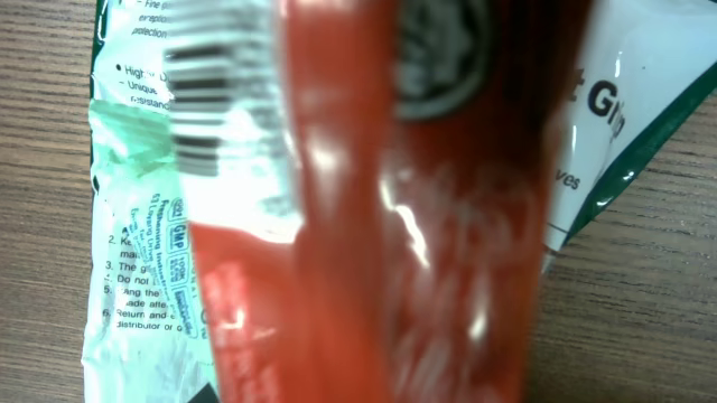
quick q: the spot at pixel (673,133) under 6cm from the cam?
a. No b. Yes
a
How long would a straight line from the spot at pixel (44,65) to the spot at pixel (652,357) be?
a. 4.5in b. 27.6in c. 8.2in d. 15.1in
c
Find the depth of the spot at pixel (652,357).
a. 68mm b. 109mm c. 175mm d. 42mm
b
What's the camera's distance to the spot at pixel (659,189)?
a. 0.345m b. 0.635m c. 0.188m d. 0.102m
d
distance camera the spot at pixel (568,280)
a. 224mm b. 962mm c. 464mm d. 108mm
d
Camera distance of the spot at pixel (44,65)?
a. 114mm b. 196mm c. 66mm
a
